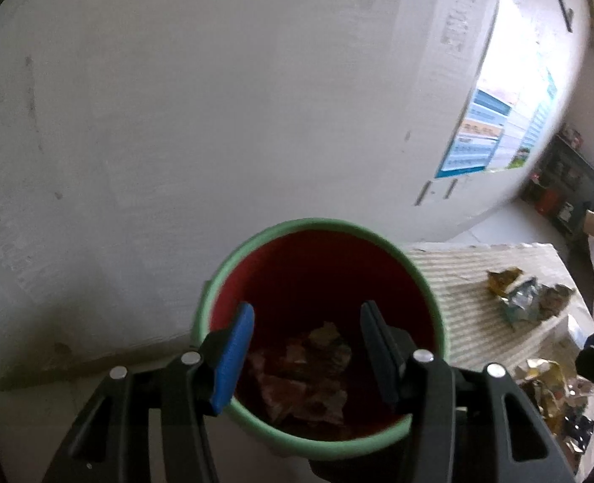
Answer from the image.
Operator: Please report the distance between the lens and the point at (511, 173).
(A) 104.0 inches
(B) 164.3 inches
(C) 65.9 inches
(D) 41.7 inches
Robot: (D) 41.7 inches
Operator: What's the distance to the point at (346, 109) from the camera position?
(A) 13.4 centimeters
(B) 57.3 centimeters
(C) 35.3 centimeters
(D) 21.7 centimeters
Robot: (C) 35.3 centimeters
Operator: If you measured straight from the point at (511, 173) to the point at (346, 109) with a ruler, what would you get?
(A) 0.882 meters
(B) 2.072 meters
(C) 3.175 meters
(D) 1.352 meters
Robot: (D) 1.352 meters
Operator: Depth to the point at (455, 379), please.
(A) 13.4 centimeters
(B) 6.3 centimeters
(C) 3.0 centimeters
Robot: (B) 6.3 centimeters
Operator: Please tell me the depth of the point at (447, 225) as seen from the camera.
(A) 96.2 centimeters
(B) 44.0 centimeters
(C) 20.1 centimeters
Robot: (A) 96.2 centimeters
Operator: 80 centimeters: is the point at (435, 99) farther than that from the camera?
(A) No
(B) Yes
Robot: (A) No
